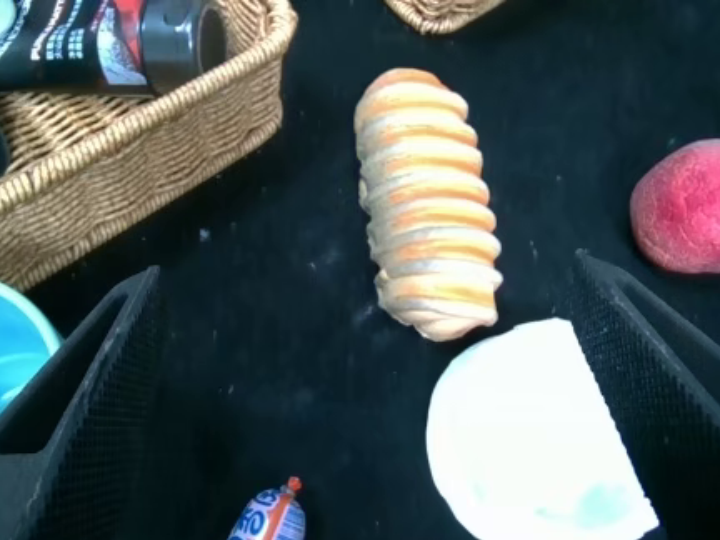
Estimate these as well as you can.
[request] Tell me the width of the roll in the real world.
[reply] about 6 centimeters
[request] depth from camera for the lid
[reply] about 25 centimeters
